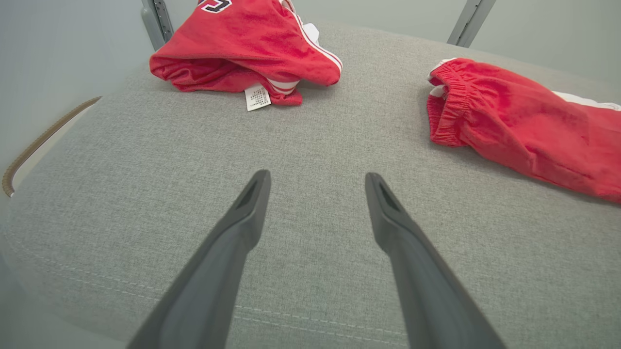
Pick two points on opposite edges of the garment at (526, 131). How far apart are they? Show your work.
Real span ≈ 8.2 cm
Edge pixels: (515, 169), (541, 86)
Span in the image = √((541 − 515)² + (169 − 86)²) = 87 px
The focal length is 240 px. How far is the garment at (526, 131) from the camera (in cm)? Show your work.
Depth = focal length × real span ÷ span in the image = 240 × 8.2 ÷ 87 = 22.6 cm
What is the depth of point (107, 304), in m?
0.17
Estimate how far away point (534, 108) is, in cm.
20.7
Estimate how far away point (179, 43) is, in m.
0.23
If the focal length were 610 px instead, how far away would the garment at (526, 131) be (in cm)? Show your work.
Depth = focal length × real span ÷ span in the image = 610 × 8.2 ÷ 87 = 57.5 cm
